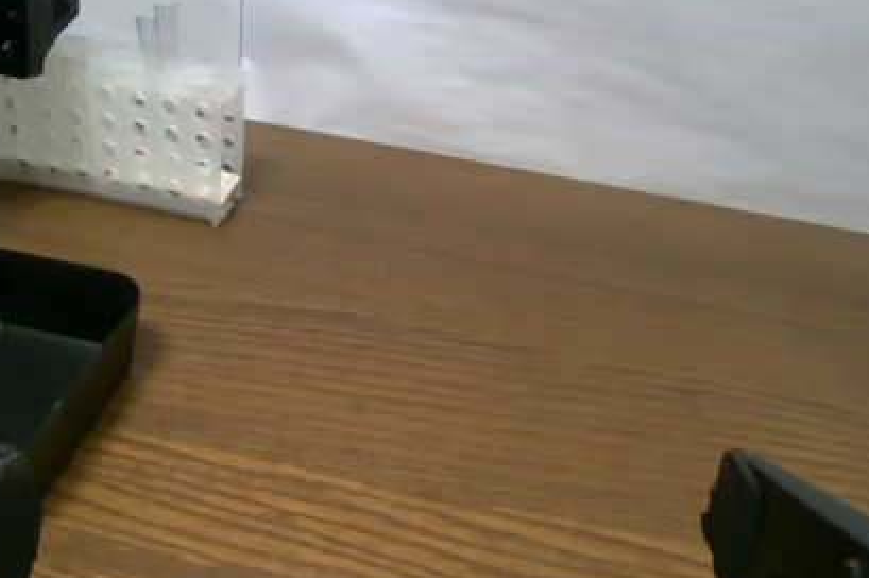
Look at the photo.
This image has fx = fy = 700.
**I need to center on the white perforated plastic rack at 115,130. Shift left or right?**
left

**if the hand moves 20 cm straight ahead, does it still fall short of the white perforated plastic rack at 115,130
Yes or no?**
yes

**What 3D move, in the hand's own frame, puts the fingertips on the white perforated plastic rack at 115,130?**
17.9 cm left, 6.1 cm down, 38.1 cm forward

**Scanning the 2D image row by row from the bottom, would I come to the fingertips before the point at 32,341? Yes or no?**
yes

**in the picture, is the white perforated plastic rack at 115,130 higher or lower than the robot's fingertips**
higher

